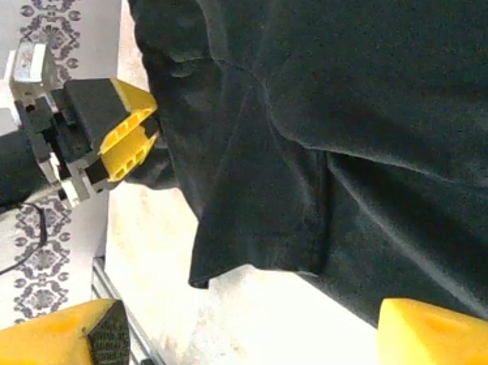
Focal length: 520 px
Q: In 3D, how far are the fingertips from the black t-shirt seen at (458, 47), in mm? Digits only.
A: 172
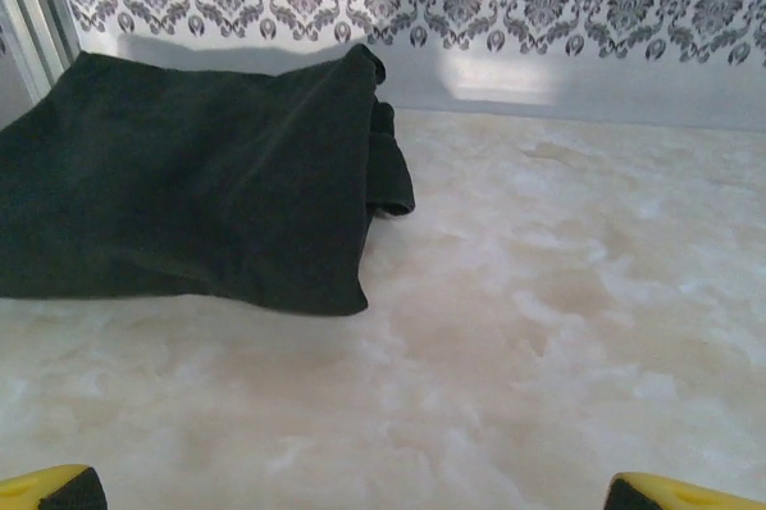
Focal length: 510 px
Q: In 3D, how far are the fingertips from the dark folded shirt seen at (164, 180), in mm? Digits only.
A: 199
